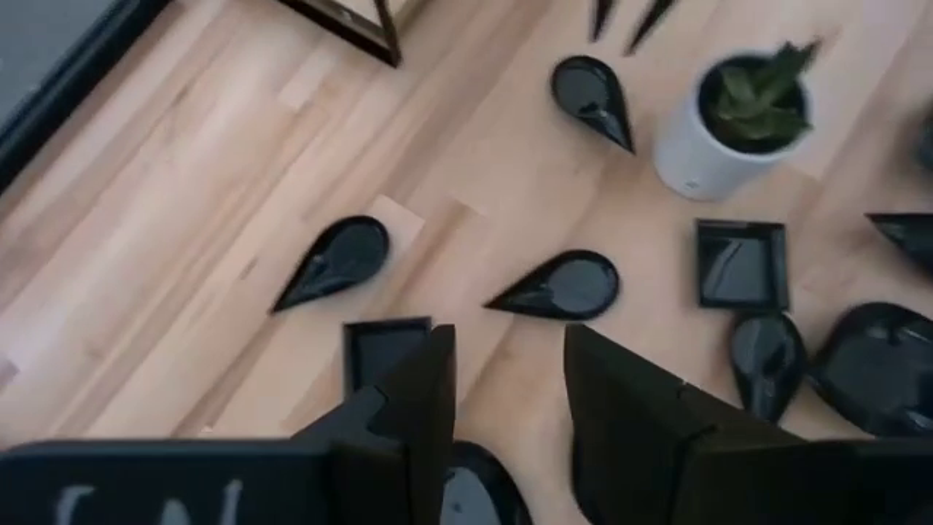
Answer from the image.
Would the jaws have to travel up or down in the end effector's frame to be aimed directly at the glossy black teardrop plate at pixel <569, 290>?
down
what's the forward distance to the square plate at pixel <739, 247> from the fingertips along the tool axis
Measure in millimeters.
219 mm
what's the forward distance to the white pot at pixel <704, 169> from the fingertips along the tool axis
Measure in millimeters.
210 mm
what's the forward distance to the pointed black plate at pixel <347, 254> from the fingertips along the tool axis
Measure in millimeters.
224 mm
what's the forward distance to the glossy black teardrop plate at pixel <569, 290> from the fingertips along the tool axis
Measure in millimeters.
204 mm
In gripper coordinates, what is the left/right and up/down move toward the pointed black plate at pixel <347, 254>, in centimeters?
10 cm to the left; 5 cm down
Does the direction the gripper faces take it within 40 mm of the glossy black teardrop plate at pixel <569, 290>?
no
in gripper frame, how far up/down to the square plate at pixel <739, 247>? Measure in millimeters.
44 mm down
